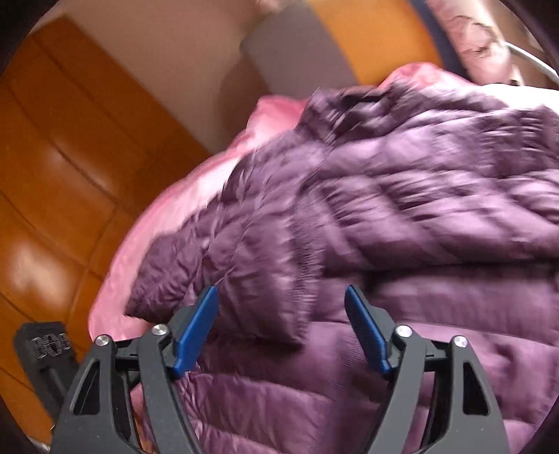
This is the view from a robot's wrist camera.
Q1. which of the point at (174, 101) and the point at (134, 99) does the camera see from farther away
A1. the point at (174, 101)

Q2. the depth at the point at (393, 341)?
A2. 6.7 cm

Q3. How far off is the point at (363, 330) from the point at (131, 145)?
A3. 144.8 cm

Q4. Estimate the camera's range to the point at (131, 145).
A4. 101.3 cm

